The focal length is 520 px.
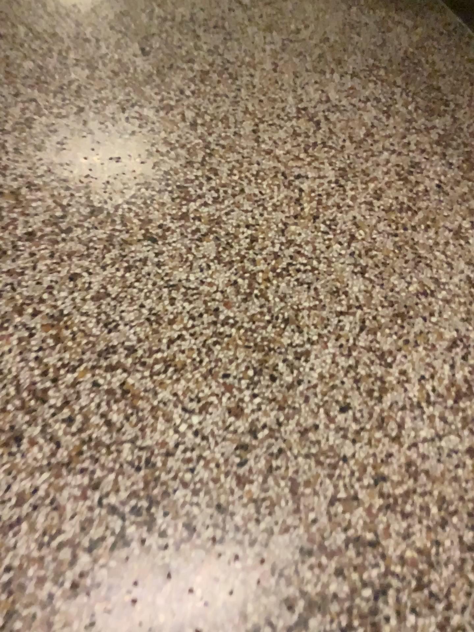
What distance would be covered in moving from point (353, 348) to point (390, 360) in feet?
0.32

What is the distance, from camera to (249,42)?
2232mm

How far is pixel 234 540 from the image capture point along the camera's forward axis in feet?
3.47

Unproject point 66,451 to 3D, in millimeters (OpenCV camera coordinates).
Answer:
(-369, 310, 1130)

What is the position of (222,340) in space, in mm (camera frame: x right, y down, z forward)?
(-36, 80, 1339)

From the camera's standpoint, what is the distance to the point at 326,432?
1216 mm

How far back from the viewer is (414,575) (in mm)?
1050

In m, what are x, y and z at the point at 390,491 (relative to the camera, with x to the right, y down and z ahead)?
(0.34, 0.40, 1.15)

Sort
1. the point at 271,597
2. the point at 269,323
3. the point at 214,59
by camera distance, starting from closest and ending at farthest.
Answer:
the point at 271,597 < the point at 269,323 < the point at 214,59

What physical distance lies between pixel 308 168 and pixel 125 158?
62 centimetres

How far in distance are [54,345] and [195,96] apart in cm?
117

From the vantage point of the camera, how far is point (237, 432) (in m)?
1.20

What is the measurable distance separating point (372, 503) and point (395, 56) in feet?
6.41

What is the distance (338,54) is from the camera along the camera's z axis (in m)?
2.24

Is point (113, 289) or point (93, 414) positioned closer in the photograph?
point (93, 414)

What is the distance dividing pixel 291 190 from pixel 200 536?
110 cm

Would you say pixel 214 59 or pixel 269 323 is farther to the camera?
pixel 214 59

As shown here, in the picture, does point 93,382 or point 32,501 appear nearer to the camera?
point 32,501

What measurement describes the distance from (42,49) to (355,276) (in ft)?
5.09

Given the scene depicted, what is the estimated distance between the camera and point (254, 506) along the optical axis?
3.61ft

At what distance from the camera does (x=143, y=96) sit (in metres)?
1.93

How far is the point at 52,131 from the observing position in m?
1.76

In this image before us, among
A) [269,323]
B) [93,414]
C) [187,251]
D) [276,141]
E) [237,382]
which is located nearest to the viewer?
[93,414]
